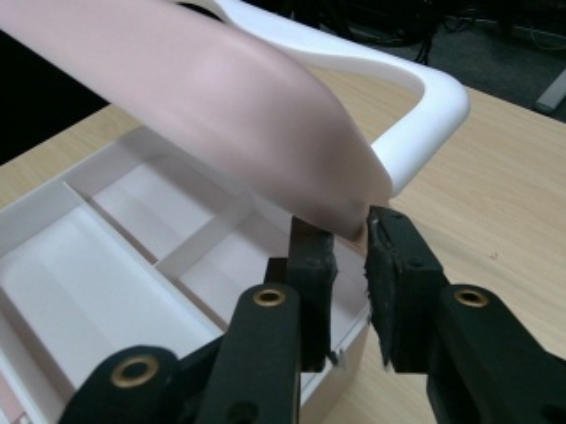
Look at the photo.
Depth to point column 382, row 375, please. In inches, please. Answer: The picture puts point column 382, row 375 at a depth of 11.3 inches.
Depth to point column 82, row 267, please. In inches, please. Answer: The picture puts point column 82, row 267 at a depth of 9.6 inches.
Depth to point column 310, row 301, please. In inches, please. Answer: The picture puts point column 310, row 301 at a depth of 3.0 inches.
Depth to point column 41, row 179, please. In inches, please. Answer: The picture puts point column 41, row 179 at a depth of 18.2 inches.
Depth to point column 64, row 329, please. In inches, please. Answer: The picture puts point column 64, row 329 at a depth of 8.6 inches.
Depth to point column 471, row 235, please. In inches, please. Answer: The picture puts point column 471, row 235 at a depth of 13.8 inches.
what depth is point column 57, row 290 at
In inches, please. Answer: Judging by eye, point column 57, row 290 is 9.3 inches from the camera.
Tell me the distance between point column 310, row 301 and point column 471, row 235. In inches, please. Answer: The distance separating point column 310, row 301 and point column 471, row 235 is roughly 12.8 inches.
